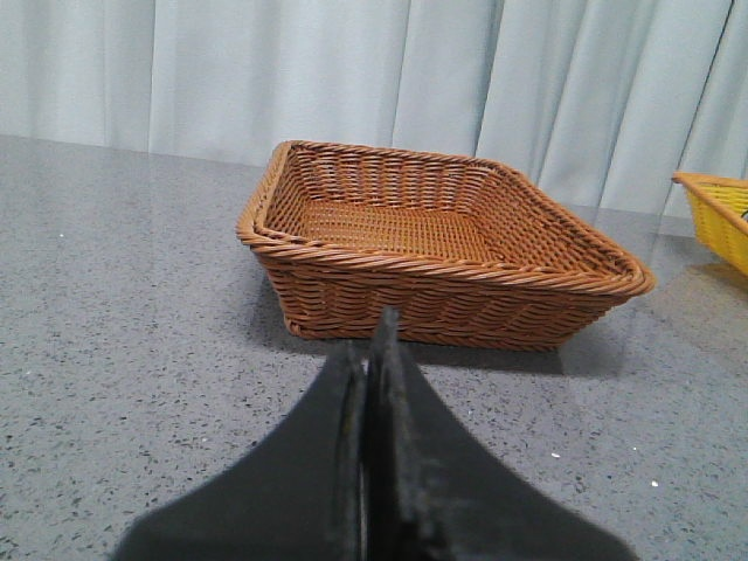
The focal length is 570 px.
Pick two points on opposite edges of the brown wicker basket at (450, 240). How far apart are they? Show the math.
True size ≈ 23.9 cm
Edge pixels: (239, 236), (634, 257)
Size in pixels = sqrt((634 - 239)^2 + (257 - 236)^2) = 396 px
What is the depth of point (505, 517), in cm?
6.2
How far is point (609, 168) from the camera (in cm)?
80.4
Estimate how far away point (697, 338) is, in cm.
41.9
